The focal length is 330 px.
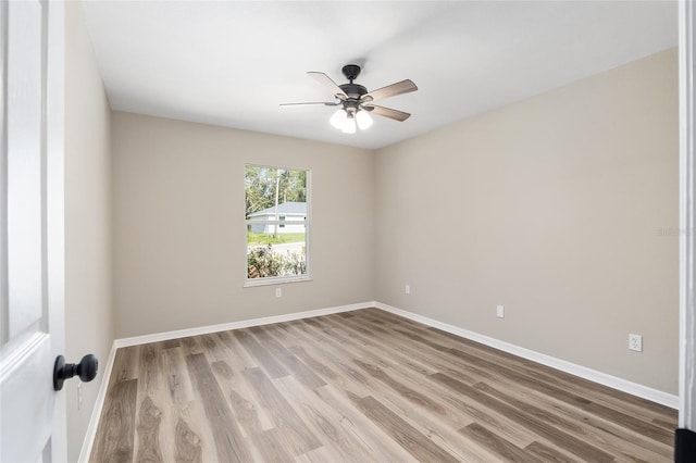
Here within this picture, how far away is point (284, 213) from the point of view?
4703mm

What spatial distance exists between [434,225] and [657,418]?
8.80ft

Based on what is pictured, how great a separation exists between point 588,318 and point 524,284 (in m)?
0.60

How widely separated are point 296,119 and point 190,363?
2845mm

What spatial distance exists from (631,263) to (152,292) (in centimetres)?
464

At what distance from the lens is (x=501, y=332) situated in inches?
137

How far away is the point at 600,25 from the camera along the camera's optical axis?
210cm

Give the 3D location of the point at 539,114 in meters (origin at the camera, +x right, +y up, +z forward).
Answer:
(1.85, 1.13, 3.14)

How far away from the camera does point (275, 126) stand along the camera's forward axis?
4156mm

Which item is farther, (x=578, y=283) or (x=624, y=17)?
(x=578, y=283)

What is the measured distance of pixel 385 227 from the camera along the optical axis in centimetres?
522

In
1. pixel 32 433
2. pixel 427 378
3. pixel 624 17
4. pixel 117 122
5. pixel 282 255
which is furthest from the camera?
pixel 282 255

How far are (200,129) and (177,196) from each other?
2.86 ft

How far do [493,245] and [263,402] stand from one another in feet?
9.00

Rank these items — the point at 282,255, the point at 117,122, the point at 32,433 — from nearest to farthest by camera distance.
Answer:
the point at 32,433, the point at 117,122, the point at 282,255

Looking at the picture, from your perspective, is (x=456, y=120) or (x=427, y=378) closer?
(x=427, y=378)

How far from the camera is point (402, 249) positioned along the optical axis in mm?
4871

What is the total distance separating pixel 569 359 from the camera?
2945mm

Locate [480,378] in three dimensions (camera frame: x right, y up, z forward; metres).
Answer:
(1.14, -1.27, 2.81)

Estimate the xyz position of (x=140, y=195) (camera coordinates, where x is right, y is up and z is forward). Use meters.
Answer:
(-2.34, 0.41, 3.69)

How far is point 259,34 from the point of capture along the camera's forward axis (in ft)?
7.20

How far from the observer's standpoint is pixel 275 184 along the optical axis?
15.2 feet
